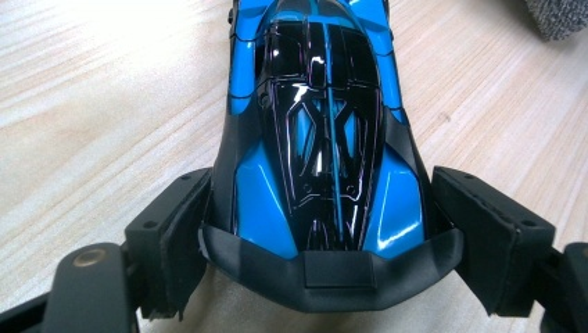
The camera sees the toy car seen at column 322, row 139 at a depth of 7.9 centimetres.
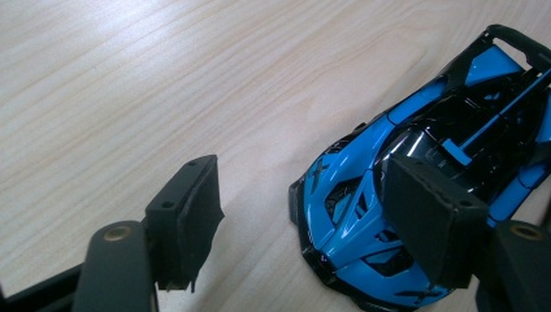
The camera sees the blue toy car seen at column 450, row 129 at a depth of 11.2 centimetres.
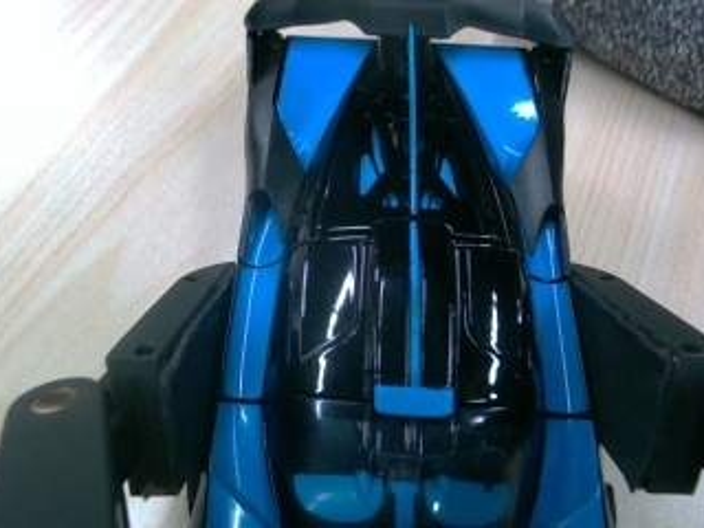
The camera sees the spot at column 608, row 192 at a depth of 12.0 centimetres.
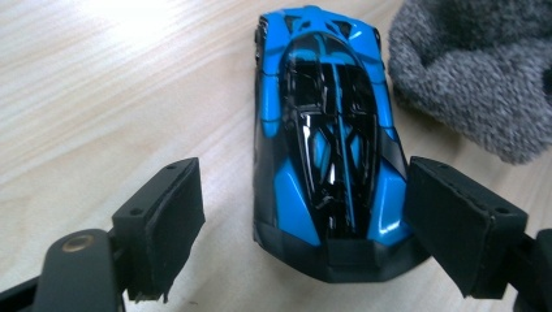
The camera sees the spot at column 504, row 151 at a depth of 12.0 centimetres.
